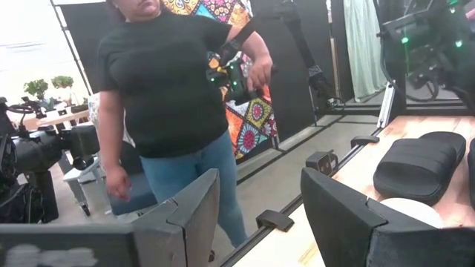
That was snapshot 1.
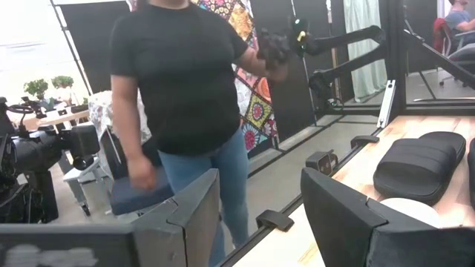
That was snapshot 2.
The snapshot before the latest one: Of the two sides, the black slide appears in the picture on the right.
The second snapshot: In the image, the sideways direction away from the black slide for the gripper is left.
